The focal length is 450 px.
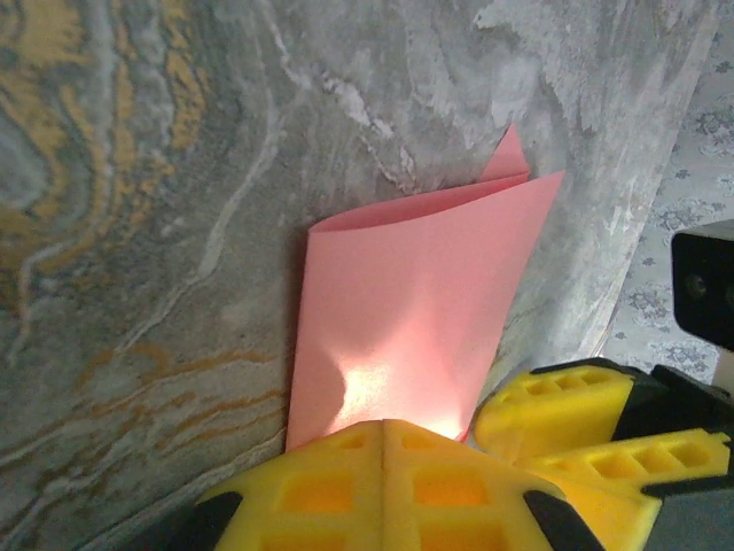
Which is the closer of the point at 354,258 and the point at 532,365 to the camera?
the point at 354,258

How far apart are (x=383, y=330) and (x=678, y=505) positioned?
0.319ft

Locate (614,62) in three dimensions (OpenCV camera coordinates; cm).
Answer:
(8.8, -7.7, 16.1)

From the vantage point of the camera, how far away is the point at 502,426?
170 mm

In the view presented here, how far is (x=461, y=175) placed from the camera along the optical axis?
94mm

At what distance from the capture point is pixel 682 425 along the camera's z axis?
171mm

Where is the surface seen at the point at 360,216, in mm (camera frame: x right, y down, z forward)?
(-2, -9, 70)

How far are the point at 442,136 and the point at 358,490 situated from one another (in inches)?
2.40

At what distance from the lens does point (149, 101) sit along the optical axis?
4.0 cm

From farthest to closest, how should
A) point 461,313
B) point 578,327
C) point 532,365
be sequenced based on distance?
point 578,327, point 532,365, point 461,313

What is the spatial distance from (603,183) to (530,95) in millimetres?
138

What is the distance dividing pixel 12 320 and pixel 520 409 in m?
0.165

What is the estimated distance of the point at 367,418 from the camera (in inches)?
3.73

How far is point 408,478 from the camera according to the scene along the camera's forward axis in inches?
2.65

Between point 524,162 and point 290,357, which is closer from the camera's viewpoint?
point 290,357

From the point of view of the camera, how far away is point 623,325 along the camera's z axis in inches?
24.89

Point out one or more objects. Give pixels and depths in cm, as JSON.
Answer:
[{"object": "paper", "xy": [413, 287], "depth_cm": 9.2}]

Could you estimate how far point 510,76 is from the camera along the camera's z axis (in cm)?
9.7
